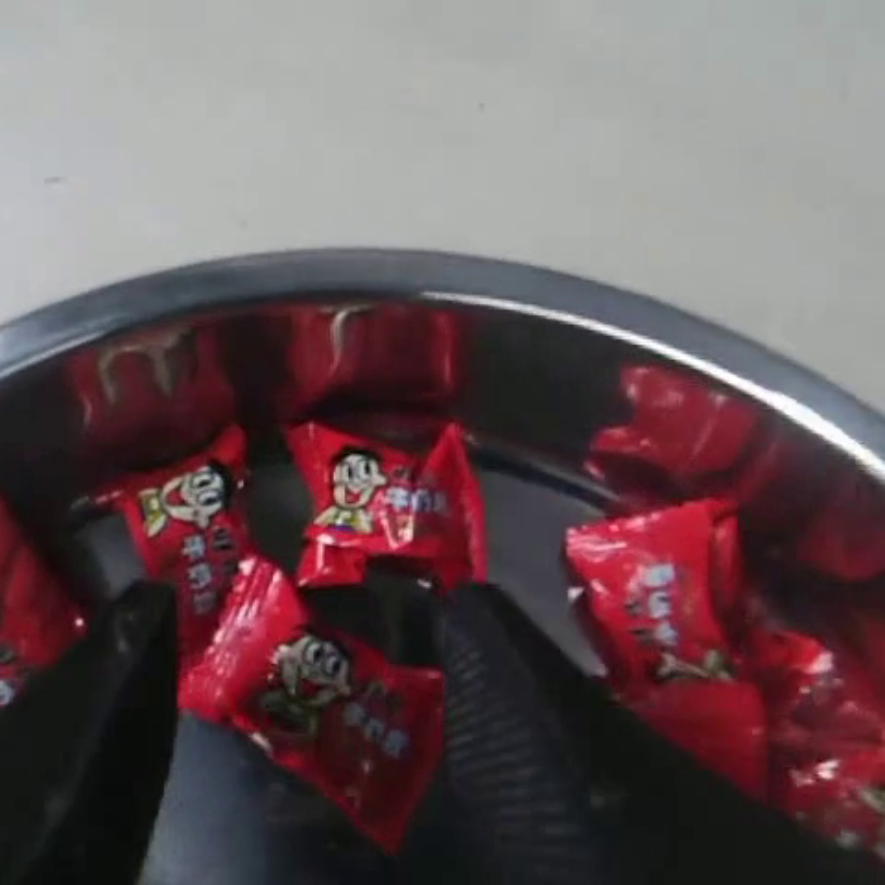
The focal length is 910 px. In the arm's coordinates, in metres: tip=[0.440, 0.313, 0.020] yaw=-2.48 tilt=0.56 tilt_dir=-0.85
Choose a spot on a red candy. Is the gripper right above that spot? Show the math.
Red candy: pixel (351, 719)
Where the gripper would land: (320, 637)
Gap right in the picture ≈ 0.004 m
Gap up in the picture ≈ -0.012 m
Picture right, in the arm's axes = (cos(yaw), sin(yaw)) = (cos(-2.48), sin(-2.48)) = (-0.789, -0.614)
Picture up, in the arm's axes = (-sin(yaw), cos(yaw)) = (0.614, -0.789)
Move = gap right × picture right + gap up × picture up = 0.004 × (-0.789, -0.614) + (-0.012) × (0.614, -0.789) = (-0.011, 0.007) m
Goal = tip + move = (0.440, 0.313) + (-0.011, 0.007) = (0.429, 0.320) m
Length of the move = √((-0.011)² + 0.007²) = 0.013 m
Lined up (within 0.02 m)? 0.013 < 0.02, so yes
